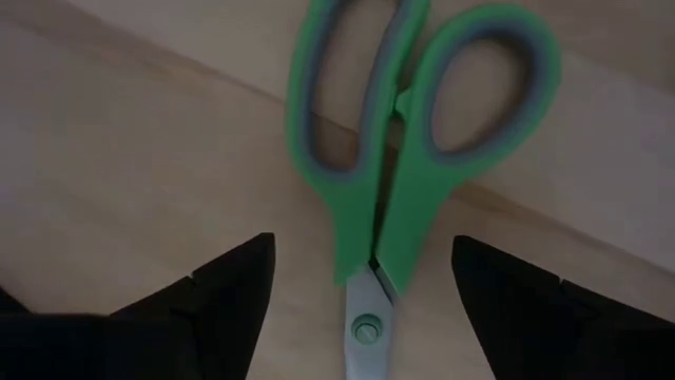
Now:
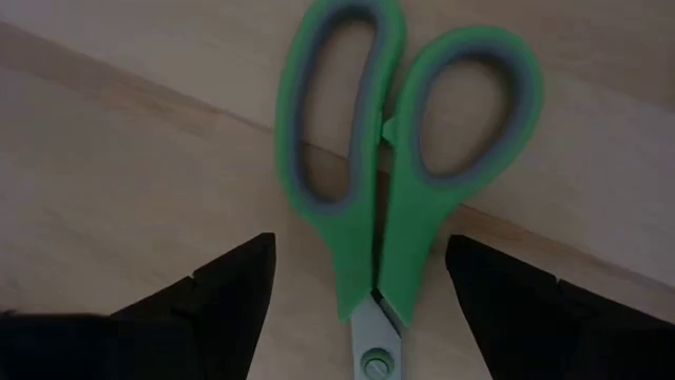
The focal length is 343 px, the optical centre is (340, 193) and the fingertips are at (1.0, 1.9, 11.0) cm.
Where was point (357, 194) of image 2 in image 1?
[363, 167]
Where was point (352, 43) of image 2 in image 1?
[372, 12]
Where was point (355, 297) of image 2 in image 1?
[353, 263]
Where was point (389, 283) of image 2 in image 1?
[387, 254]
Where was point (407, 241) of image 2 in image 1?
[409, 214]
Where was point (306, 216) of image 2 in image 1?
[312, 183]
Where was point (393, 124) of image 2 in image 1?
[408, 96]
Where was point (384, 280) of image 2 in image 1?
[382, 250]
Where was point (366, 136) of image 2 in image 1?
[379, 110]
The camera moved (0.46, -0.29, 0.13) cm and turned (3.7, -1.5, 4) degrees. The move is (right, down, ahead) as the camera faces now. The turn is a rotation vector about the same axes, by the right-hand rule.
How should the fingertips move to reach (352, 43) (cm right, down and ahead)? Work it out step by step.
In image 1: (372, 12)
Lens distortion: small
With the camera's turn undone = (372, 12) rotated by (-3.7, 1.5, -4) degrees = (368, 37)
Shift in x = 368 - 352 = 16 px
Pixels from centre = 368 - 340 = 28 px
Depth = (focal length * move right - pixels from centre * move ahead) / shift = (343 * 0.46 - 28 * 0.13) / 16 = (157.78 - 3.64) / 16 = 154.14 / 16 = 9.6 cm
Right of the camera = (x - centre x) * depth / focal length = (352 - 340) * 9.6 / 343 = 0.3 cm
Down from the camera = (y - centre y) * depth / focal length = (43 - 193) * 9.6 / 343 = -4.2 cm
Offset = (right, down, depth) - fingertips = (0.3, -4.2, 9.6) - (1.0, 1.9, 11.0) = (-0.7, -6.1, -1.4) cm
Between the fingers? no
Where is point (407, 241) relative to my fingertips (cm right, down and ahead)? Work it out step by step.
In image 1: (409, 214)
Lens distortion: small
With the camera's turn undone = (409, 214) rotated by (-3.7, 1.5, -4) degrees = (421, 231)
Shift in x = 421 - 407 = 14 px
Pixels from centre = 421 - 340 = 81 px
Depth = (focal length * move right - pixels from centre * move ahead) / shift = (343 * 0.46 - 81 * 0.13) / 14 = (157.78 - 10.53) / 14 = 147.25 / 14 = 10.5 cm
Right of the camera = (x - centre x) * depth / focal length = (407 - 340) * 10.5 / 343 = 2.1 cm
Down from the camera = (y - centre y) * depth / focal length = (241 - 193) * 10.5 / 343 = 1.5 cm
Offset = (right, down, depth) - fingertips = (2.1, 1.5, 10.5) - (1.0, 1.9, 11.0) = (1.1, -0.4, -0.5) cm
Between the fingers? yes
